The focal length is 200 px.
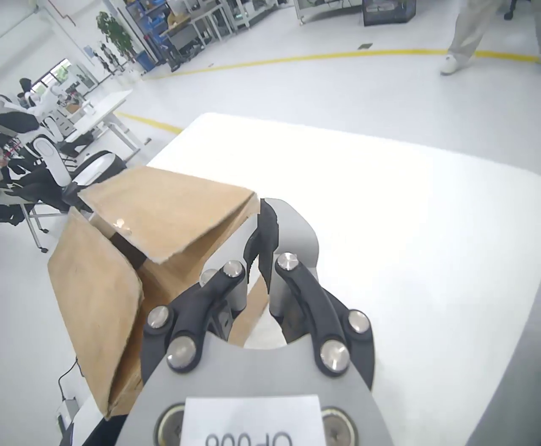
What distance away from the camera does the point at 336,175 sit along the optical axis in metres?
0.39

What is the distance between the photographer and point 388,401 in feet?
0.65

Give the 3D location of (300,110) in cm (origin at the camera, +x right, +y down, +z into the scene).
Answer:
(32.2, -87.8, 166.5)

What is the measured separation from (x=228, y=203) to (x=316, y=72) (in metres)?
2.26

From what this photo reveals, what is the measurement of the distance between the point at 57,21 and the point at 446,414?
24.905 ft

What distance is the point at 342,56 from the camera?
1.90m

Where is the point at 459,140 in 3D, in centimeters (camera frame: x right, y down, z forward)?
(106.2, -40.3, 99.7)

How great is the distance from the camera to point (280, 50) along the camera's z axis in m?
2.55

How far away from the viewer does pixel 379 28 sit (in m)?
1.95

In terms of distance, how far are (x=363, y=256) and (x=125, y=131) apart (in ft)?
7.26

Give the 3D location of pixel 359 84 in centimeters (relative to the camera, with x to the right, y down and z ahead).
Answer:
(78.9, -105.4, 156.0)

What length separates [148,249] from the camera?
0.18m

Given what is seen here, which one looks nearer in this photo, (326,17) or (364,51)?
(364,51)

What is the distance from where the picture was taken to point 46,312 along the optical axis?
1476mm

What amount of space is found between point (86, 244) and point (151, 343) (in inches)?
10.68

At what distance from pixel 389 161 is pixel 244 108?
1999mm

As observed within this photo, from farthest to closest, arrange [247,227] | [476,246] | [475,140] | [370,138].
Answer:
[475,140] > [370,138] > [476,246] > [247,227]

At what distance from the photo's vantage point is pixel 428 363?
201 millimetres

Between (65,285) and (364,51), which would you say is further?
(364,51)

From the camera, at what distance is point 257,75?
94.00 inches

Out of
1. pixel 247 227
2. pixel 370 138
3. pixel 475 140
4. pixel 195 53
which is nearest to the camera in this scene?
pixel 247 227

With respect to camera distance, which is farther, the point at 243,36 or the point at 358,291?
the point at 243,36

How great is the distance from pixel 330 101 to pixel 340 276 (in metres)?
1.70
